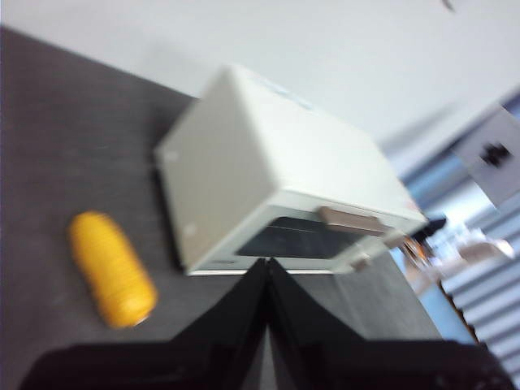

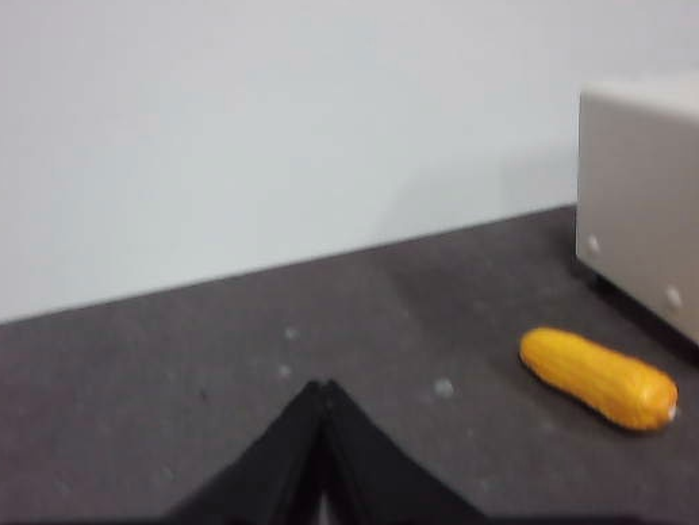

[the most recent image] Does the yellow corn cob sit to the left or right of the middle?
Right

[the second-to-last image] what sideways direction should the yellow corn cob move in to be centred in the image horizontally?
Right

